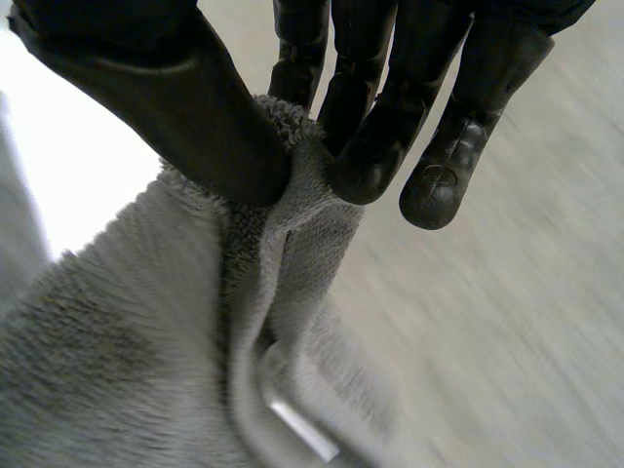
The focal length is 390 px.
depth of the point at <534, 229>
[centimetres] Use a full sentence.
Relative to the camera, the point at <534, 229> sits at a depth of 43.8 centimetres.
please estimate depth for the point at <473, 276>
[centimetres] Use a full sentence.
From where the picture was taken, the point at <473, 276> is about 42.7 centimetres away.
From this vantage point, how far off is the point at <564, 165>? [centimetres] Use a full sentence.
The distance from the camera to the point at <564, 165> is 45.2 centimetres.
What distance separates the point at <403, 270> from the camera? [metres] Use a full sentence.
The z-distance from the camera to the point at <403, 270> is 0.425 metres.
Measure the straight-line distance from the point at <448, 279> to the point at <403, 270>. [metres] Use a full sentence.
As the crow flies, the point at <448, 279> to the point at <403, 270> is 0.051 metres.
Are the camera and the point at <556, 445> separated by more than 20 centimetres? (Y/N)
Y
